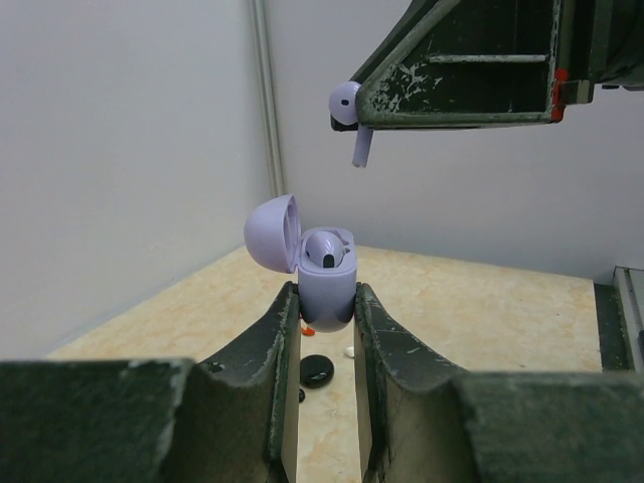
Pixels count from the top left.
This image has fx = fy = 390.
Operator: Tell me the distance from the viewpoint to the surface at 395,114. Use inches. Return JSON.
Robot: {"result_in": 5.7}
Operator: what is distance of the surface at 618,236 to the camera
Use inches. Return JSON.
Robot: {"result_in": 26.7}
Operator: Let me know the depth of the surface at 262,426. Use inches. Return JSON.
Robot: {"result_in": 2.5}
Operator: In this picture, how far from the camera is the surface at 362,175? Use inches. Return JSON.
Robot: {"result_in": 34.7}
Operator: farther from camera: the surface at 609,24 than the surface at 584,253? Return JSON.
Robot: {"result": false}
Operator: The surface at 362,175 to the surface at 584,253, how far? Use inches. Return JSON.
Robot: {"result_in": 18.0}
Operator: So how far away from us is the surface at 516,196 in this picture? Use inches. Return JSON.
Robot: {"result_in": 29.0}
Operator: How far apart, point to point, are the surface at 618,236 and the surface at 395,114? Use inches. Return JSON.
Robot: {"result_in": 28.4}
